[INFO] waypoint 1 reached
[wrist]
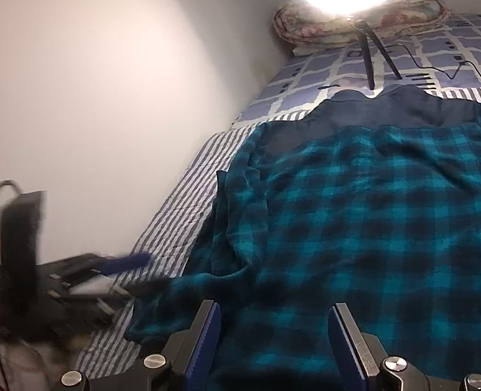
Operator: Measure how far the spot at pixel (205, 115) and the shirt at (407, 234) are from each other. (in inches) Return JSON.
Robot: {"value_in": 25.5}
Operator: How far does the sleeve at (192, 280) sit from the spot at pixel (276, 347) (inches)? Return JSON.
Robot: {"value_in": 5.8}
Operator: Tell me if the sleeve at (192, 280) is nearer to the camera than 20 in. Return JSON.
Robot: {"value": true}
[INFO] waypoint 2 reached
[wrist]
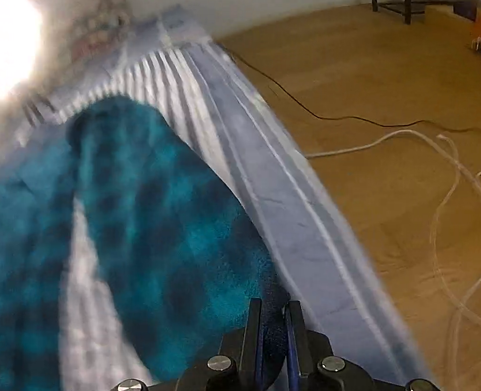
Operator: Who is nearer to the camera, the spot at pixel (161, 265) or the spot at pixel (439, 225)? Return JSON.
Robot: {"value": "spot at pixel (161, 265)"}
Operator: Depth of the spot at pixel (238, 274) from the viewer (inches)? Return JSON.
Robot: {"value_in": 7.2}
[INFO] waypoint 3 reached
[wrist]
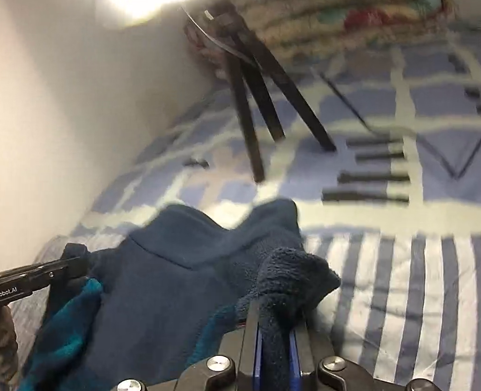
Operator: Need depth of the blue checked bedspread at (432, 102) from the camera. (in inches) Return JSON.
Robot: {"value_in": 12.1}
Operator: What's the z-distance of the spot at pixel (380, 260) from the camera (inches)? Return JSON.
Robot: {"value_in": 6.9}
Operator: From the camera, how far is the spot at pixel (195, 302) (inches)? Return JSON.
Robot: {"value_in": 7.4}
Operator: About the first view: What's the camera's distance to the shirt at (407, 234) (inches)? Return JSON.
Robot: {"value_in": 11.6}
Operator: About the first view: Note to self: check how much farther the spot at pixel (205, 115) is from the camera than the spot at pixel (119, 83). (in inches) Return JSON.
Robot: {"value_in": 8.1}
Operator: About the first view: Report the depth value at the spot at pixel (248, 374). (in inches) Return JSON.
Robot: {"value_in": 10.4}
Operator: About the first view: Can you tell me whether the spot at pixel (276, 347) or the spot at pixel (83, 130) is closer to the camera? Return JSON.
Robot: {"value": "spot at pixel (276, 347)"}
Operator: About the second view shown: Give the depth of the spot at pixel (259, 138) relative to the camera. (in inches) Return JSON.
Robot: {"value_in": 12.1}
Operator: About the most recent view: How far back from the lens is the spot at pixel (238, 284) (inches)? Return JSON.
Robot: {"value_in": 7.1}
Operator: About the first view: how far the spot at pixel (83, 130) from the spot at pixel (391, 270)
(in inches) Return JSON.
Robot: {"value_in": 23.6}
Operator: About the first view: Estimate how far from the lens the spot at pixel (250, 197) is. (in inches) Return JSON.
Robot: {"value_in": 18.2}
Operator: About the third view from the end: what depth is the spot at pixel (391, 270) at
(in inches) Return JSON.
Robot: {"value_in": 10.8}
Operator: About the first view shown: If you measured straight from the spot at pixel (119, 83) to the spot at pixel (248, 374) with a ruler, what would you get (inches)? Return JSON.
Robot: {"value_in": 24.7}
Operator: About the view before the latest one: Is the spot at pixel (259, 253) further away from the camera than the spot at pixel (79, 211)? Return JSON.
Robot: {"value": false}
